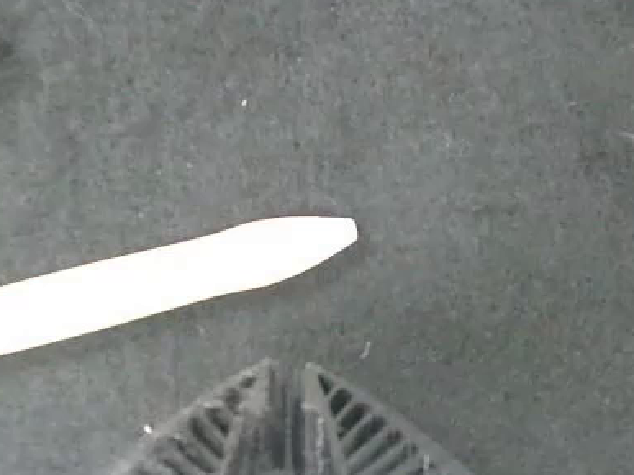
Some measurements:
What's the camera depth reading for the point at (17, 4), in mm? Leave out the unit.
138
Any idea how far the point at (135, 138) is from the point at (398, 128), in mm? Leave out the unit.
48
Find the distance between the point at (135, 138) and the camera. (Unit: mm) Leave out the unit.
137
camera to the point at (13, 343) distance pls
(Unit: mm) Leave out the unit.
125
